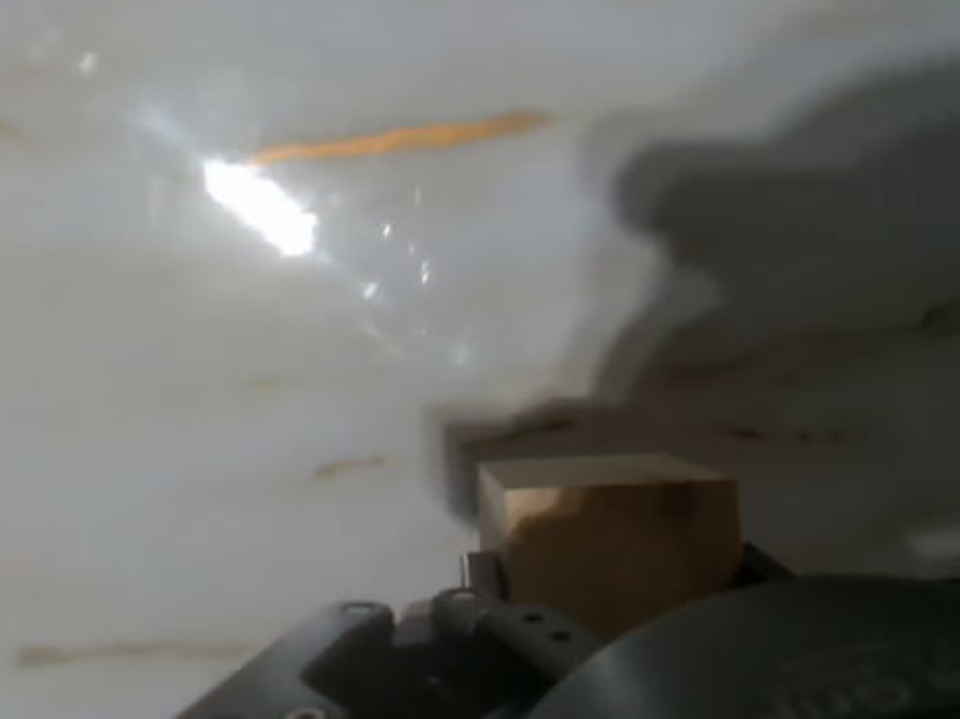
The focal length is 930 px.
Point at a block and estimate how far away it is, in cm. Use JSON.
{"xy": [610, 530], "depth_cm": 16.9}
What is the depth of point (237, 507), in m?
0.289
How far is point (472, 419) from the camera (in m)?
0.286
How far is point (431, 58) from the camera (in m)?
0.268
